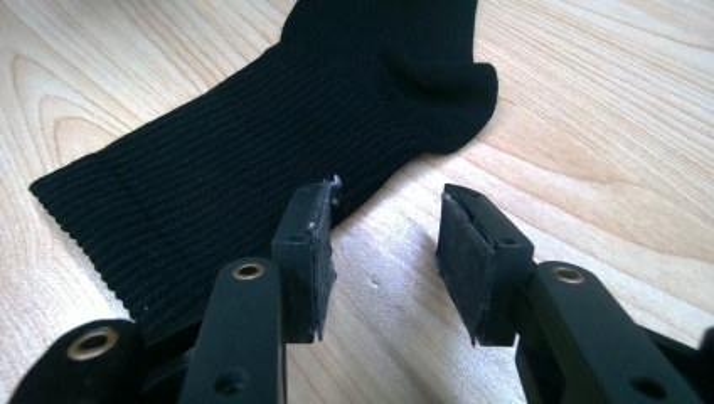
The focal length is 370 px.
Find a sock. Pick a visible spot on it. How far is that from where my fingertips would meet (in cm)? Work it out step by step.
Where the fingertips would meet: pixel (384, 230), depth ≈ 11.2 cm
Sock: pixel (167, 204), depth ≈ 10.2 cm
Forward = object depth − fingertip depth = 10.2 − 11.2 = -1.0 cm
Right of the fingertips ≈ -6.2 cm
Down from the fingertips ≈ -0.8 cm
Total distance = √(forward² + right² + down²) = √((-1.0)² + (-6.2)² + (-0.8)²) = 6.3 cm
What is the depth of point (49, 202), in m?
0.103
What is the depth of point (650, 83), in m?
0.148
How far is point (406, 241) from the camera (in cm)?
11.2
